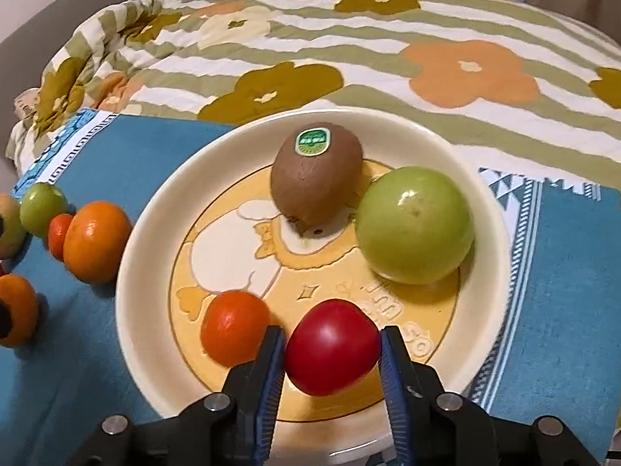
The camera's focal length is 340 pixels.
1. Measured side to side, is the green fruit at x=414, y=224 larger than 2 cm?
Yes
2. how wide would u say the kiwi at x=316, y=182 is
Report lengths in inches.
Somewhere near 2.3 in.
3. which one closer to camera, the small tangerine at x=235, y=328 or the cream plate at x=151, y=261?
The small tangerine.
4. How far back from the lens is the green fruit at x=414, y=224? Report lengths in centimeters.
Around 13.3 cm.
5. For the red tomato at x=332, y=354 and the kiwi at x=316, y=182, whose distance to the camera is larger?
The kiwi is further away.
